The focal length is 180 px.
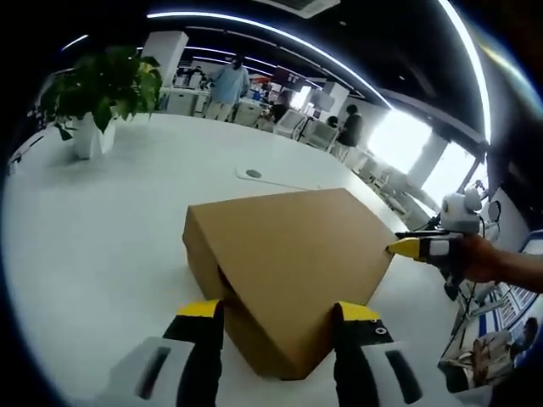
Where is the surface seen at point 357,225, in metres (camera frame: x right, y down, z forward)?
(0.104, 0.006, 0.223)

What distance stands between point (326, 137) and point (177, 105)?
2.529m

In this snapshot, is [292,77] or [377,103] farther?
[377,103]

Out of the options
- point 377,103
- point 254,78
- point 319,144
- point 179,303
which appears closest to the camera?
point 179,303

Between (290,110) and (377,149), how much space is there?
3.219 m

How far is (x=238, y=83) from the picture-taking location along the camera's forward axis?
183.2cm

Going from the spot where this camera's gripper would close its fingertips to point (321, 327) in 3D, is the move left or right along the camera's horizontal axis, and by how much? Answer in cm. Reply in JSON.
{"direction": "right", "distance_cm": 3.0}

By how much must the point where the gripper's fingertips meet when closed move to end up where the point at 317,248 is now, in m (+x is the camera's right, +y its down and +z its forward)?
(0.036, -0.025, 0.031)

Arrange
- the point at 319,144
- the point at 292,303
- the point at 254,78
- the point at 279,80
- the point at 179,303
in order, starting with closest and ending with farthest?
the point at 292,303
the point at 179,303
the point at 279,80
the point at 319,144
the point at 254,78

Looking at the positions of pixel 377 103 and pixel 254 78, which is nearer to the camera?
pixel 377 103

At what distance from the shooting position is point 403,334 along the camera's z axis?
0.720 feet

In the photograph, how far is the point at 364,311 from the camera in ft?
0.300

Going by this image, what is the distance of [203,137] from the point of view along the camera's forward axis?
1.748 ft

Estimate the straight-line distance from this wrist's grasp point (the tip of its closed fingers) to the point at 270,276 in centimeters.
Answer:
1.6

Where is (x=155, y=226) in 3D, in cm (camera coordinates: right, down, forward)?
(-18.0, 0.9, 21.4)

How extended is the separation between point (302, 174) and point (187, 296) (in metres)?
0.508

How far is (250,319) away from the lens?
9.4 cm

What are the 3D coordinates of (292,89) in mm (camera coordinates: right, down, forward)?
(209, -2230, 2437)

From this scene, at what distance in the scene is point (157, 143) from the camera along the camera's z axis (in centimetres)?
39.4

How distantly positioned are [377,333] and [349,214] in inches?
7.40

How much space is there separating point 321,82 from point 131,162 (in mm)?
6346

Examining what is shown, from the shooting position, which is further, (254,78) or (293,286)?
(254,78)

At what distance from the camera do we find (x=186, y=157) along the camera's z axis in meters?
0.392

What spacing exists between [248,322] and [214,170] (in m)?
0.367

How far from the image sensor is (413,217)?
6.137 ft

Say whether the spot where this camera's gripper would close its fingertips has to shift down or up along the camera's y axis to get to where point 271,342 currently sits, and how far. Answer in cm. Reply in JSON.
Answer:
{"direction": "down", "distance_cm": 1.9}

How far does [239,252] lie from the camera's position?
0.122 metres
